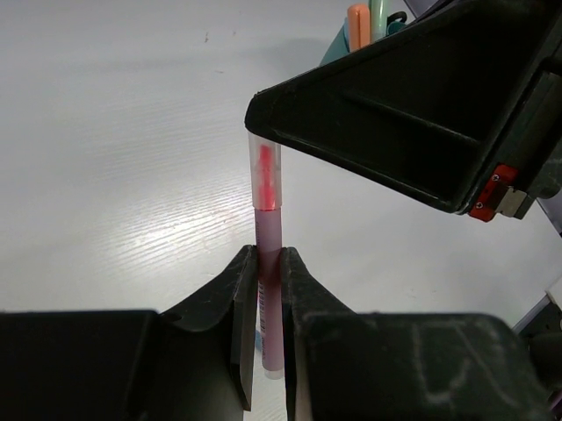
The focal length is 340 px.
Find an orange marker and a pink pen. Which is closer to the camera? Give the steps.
Orange marker: at (357, 12), depth ≈ 35.0 cm
Pink pen: at (264, 151), depth ≈ 12.7 cm
Depths: 12.7 < 35.0
Closer to the camera: pink pen
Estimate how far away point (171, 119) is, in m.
0.370
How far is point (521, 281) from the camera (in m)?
0.497
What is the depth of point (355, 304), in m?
0.373
